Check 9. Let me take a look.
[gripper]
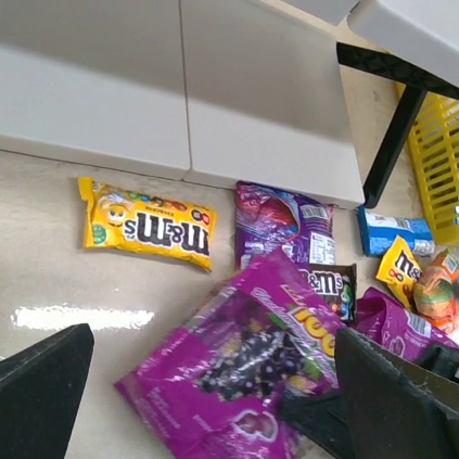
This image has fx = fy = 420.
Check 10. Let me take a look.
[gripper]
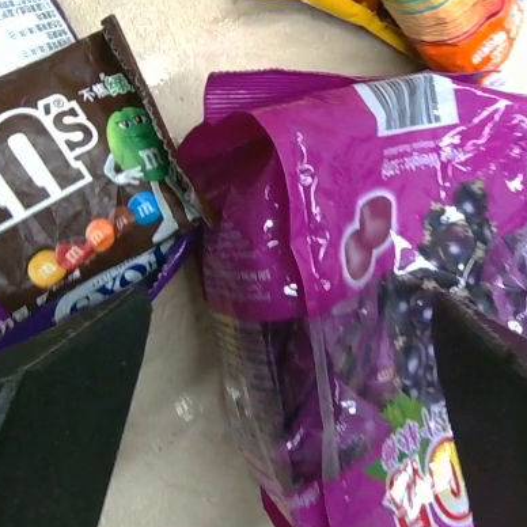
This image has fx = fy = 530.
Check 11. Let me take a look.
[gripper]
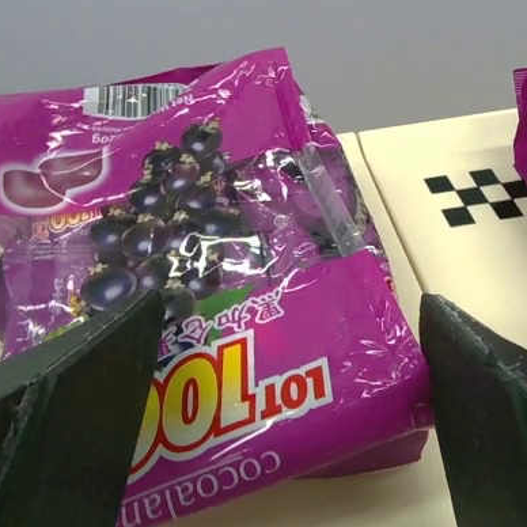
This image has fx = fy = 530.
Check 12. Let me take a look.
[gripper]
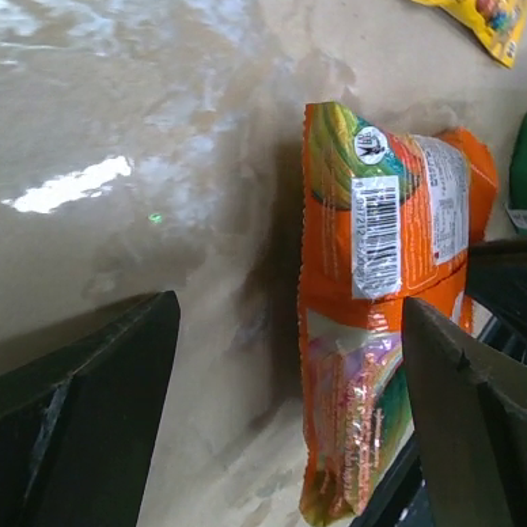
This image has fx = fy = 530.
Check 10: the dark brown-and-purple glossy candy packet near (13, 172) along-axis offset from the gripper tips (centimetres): 1.2
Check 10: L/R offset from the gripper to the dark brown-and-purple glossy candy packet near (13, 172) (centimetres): 6.5 to the left
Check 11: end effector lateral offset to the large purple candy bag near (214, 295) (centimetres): 2.1 to the left
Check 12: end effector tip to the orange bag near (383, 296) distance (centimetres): 2.9
